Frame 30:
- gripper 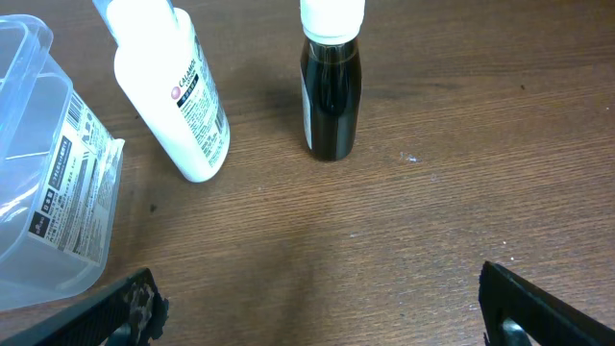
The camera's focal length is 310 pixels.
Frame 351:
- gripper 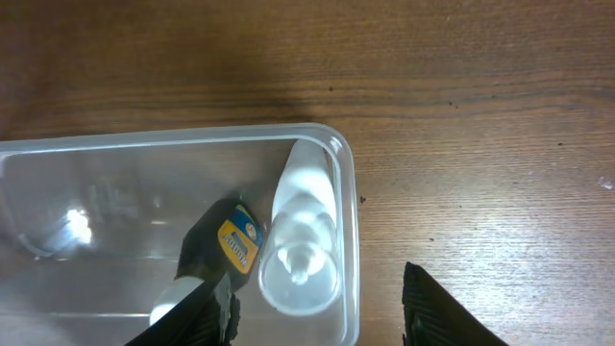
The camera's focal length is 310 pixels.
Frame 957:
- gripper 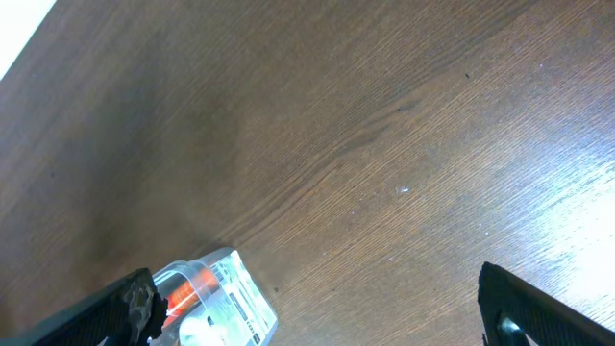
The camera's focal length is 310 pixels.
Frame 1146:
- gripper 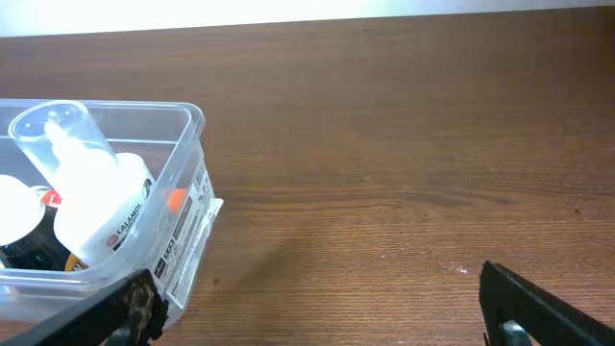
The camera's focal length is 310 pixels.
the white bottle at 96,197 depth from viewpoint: 16 centimeters
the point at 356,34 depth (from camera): 51 centimeters
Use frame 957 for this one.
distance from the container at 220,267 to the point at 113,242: 20 centimeters
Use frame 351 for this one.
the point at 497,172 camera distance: 24 centimeters
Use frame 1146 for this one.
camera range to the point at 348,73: 43 centimeters
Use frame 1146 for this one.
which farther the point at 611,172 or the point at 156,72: the point at 156,72
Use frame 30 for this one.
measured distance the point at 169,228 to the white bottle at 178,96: 9 centimeters
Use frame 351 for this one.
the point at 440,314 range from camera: 7 centimeters
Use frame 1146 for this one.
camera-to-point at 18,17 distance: 54 centimeters
